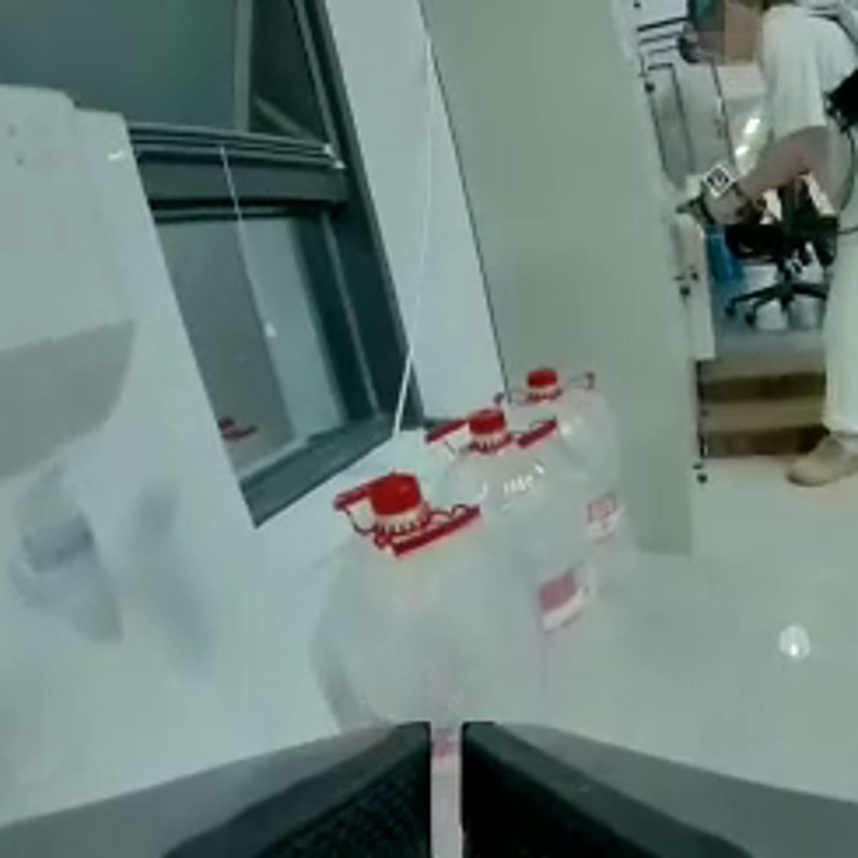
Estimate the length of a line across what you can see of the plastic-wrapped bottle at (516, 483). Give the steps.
Real span ≈ 35.6 cm
Endpoints: (471, 422), (590, 582)
Apparent span = √((590 − 471)² + (582 − 422)²) = 199 px
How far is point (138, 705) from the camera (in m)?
0.22
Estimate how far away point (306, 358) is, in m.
1.56
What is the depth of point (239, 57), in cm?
113.7
